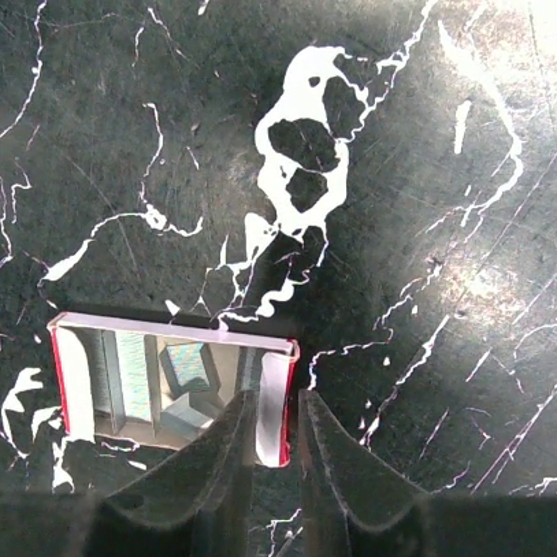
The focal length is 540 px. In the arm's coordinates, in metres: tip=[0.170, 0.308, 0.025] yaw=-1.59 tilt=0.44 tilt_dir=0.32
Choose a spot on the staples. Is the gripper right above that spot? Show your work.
Staples: pixel (134, 381)
Going straight down, the gripper lands at: (276, 402)
Gap right in the image ~ -0.043 m
Gap up in the image ~ 0.001 m
Image right, in the arm's axes = (cos(yaw), sin(yaw)) = (cos(-1.59), sin(-1.59)) = (-0.019, -1.000)
Image up, in the arm's axes = (-sin(yaw), cos(yaw)) = (1.000, -0.019)
Move = gap right * image right + gap up * image up = -0.043 * (-0.019, -1.000) + 0.001 * (1.000, -0.019) = (0.002, 0.043) m
New position = tip + move = (0.170, 0.308) + (0.002, 0.043) = (0.172, 0.351) m
Distance to move = sqrt(0.002**2 + 0.043**2) = 0.043 m
Lined up (within 0.02 m)? 0.043 >= 0.02, so no
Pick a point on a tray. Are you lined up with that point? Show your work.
Tray: pixel (82, 383)
Going straight down, the gripper lands at: (276, 402)
Gap right in the image ~ -0.056 m
Gap up in the image ~ 0.002 m
Image right, in the arm's axes = (cos(yaw), sin(yaw)) = (cos(-1.59), sin(-1.59)) = (-0.019, -1.000)
Image up, in the arm's axes = (-sin(yaw), cos(yaw)) = (1.000, -0.019)
Move = gap right * image right + gap up * image up = -0.056 * (-0.019, -1.000) + 0.002 * (1.000, -0.019) = (0.003, 0.056) m
New position = tip + move = (0.170, 0.308) + (0.003, 0.056) = (0.173, 0.364) m
Distance to move = sqrt(0.003**2 + 0.056**2) = 0.056 m
Lined up (within 0.02 m)? 0.056 >= 0.02, so no
